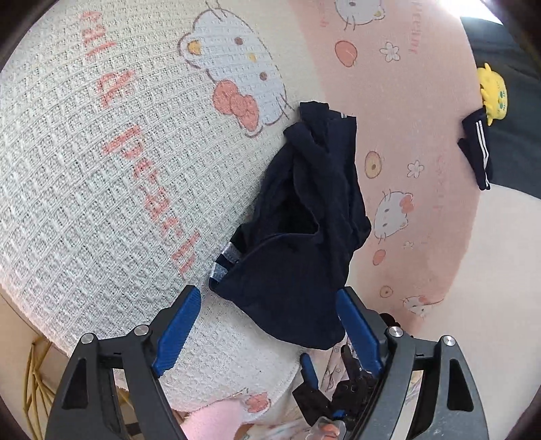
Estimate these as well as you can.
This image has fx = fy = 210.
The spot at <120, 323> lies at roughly 8.2cm from the camera.
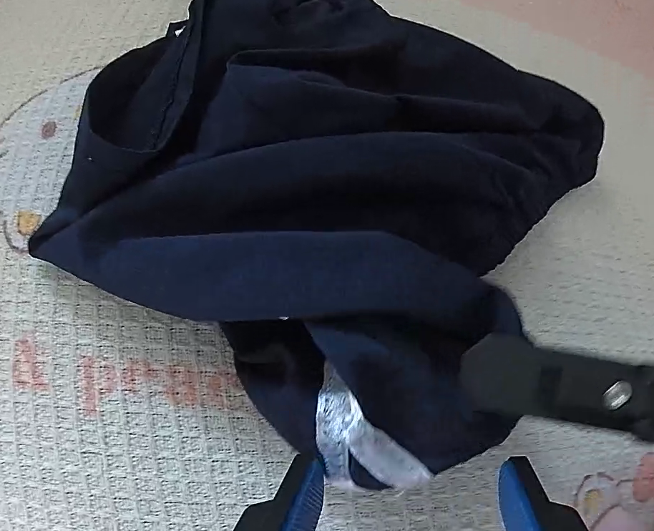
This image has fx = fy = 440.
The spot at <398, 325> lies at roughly 12.4cm from the camera.
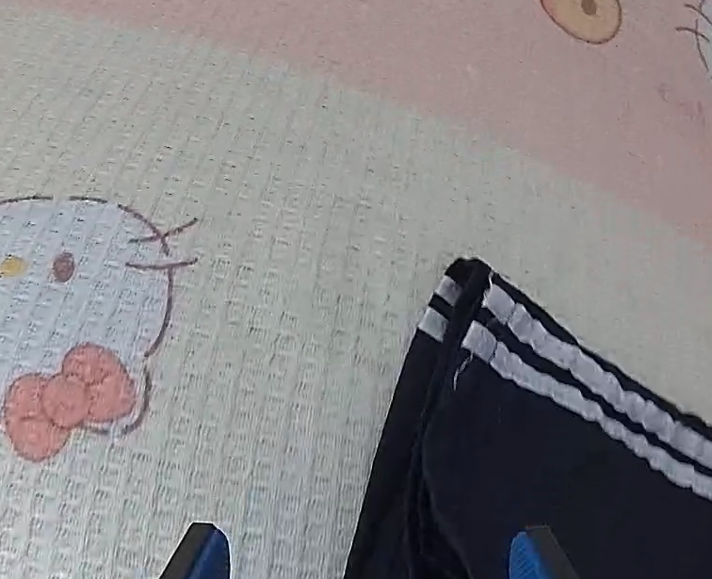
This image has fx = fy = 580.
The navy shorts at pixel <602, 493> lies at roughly 19.8cm from the camera.
